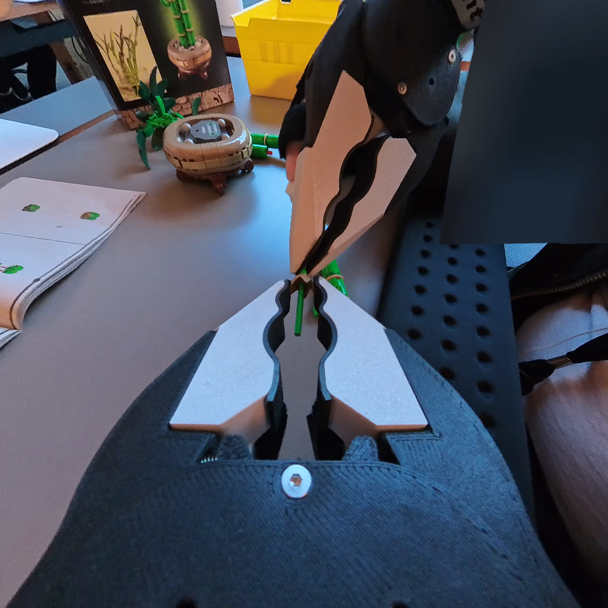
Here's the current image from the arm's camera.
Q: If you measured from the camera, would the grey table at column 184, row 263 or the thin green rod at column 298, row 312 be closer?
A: thin green rod
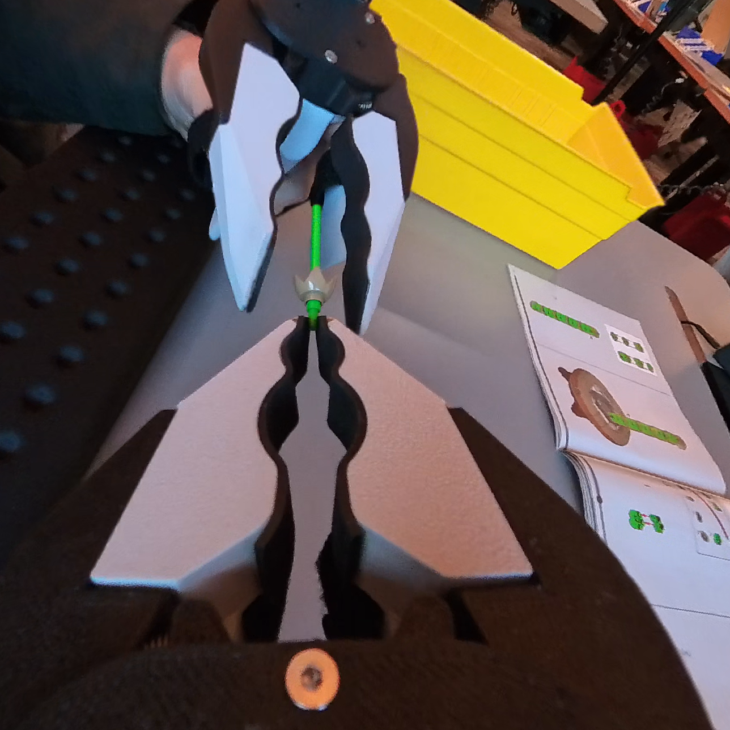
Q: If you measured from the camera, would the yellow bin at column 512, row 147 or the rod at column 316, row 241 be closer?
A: rod
